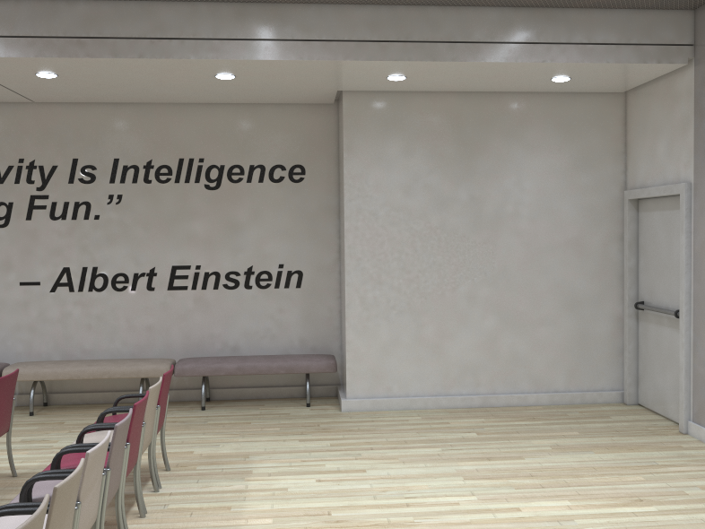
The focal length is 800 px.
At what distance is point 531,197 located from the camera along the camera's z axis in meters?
8.85

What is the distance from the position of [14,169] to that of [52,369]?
7.77 ft

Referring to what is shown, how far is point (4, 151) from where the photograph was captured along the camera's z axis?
9251 mm

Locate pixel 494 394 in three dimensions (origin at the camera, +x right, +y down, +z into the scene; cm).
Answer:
(160, 146, 889)

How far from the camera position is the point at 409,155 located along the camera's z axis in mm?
8740

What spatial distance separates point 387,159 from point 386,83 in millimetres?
868

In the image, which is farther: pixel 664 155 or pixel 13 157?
pixel 13 157

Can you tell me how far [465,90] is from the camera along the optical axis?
8.62 meters

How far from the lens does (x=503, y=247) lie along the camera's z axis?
885 cm

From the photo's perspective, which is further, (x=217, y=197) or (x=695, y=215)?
(x=217, y=197)

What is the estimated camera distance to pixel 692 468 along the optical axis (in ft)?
21.1

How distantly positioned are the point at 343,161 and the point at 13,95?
3665 millimetres

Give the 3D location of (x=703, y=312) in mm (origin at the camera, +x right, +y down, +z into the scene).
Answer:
(3235, 442, 7248)

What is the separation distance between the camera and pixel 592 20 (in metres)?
7.27

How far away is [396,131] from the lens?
28.6 feet

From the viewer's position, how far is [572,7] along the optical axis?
7.24 m

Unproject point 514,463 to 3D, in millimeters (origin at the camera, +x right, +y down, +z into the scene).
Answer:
(1368, 1679, 6685)

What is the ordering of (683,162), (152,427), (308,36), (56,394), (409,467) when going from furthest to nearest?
(56,394), (683,162), (308,36), (409,467), (152,427)

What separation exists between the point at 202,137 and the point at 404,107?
2.45 m

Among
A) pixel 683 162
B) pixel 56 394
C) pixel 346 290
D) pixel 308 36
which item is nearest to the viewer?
pixel 308 36

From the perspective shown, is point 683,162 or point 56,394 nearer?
point 683,162

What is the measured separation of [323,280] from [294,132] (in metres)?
1.80

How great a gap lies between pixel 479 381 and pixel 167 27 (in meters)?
4.93
